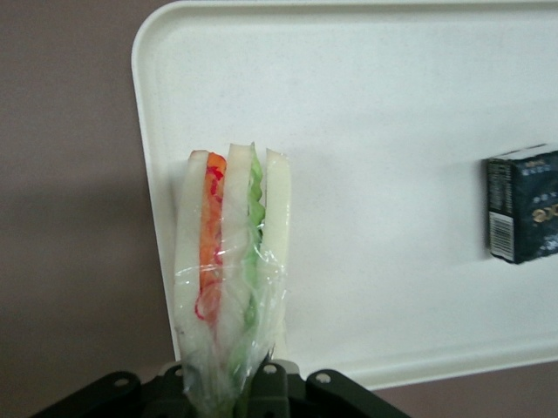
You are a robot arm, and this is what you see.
Q1. How much distance separates the camera from the dark box located at column 523, row 205?
A1. 215 mm

Q2. Work out whether the surface at column 220, row 163 or the sandwich located at column 231, row 262 is the more distant one.
A2. the surface at column 220, row 163

Q3. Please report the distance between the lens and the tray located at column 392, row 104.
A3. 220 mm

Q4. So how much further back is the surface at column 401, row 195 than the surface at column 248, row 186, then?
A4. 93 mm

Q5. Measure the dark box located at column 523, row 205 to the tray located at column 392, row 104, straight line.
A5. 106 mm

